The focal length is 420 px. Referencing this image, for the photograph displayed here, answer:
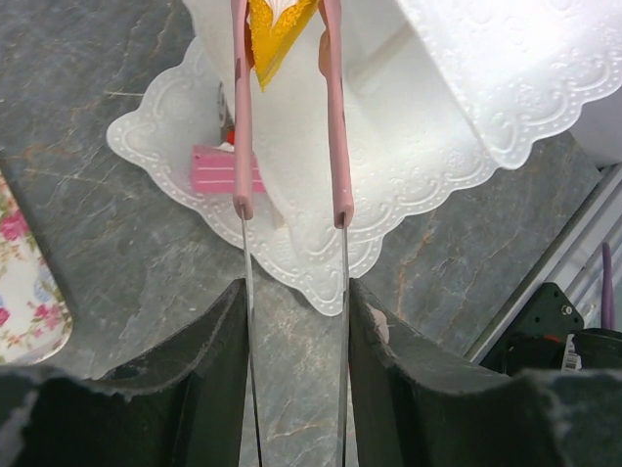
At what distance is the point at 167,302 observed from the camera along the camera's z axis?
13.76 inches

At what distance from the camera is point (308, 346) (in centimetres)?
38.4

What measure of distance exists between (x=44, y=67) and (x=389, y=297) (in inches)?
14.30

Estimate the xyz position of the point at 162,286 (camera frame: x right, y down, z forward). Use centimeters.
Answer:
(-12.3, 4.4, 34.9)

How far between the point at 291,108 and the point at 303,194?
0.181 feet

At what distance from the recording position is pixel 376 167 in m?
0.279

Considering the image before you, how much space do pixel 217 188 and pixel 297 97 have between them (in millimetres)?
114

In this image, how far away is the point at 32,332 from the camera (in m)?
0.312

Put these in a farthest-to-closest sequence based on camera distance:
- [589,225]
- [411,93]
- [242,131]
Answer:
[589,225]
[411,93]
[242,131]

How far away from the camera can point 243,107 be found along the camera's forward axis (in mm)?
159

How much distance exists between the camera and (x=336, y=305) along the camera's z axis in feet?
1.224

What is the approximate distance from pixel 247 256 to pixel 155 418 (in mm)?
310

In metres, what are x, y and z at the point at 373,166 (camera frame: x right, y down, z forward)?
(0.041, -0.044, 0.279)

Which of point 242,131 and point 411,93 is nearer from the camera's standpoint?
point 242,131

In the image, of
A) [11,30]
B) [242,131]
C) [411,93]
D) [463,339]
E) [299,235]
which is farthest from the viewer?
[463,339]

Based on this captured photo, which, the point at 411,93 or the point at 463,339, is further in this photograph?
the point at 463,339

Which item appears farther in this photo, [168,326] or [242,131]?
[168,326]

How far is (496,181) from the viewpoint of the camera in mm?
476

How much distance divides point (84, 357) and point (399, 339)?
1.030 ft

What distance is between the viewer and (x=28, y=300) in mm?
314

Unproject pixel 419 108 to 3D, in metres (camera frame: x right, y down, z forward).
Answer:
(0.074, -0.086, 0.292)

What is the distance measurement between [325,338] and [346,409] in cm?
6.7

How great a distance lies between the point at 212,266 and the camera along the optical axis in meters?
0.364
